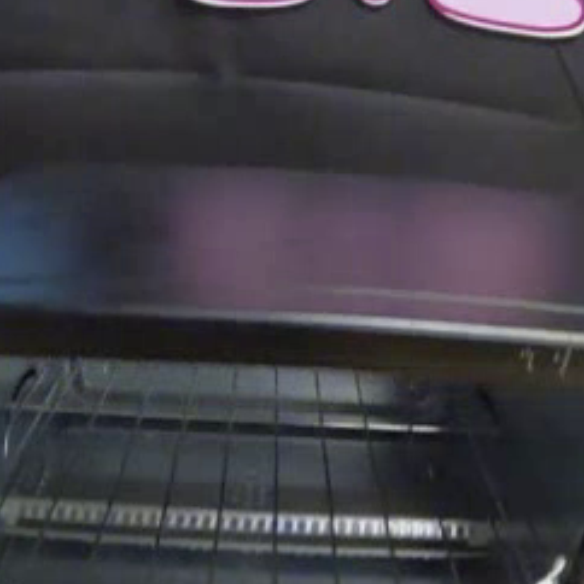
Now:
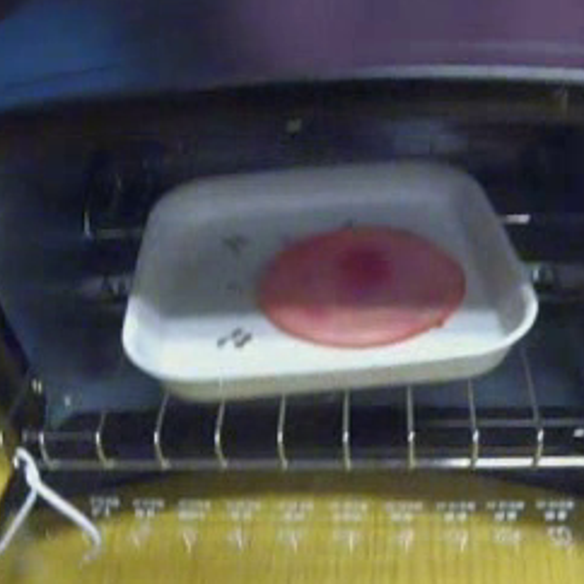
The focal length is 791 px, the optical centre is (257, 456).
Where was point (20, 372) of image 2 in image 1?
out of view
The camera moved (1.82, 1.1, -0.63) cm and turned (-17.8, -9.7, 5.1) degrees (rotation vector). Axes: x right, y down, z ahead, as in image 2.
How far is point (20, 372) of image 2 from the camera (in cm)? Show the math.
In image 1: out of view, so can't triangulate
Estimated depth ≈ 30.5 cm
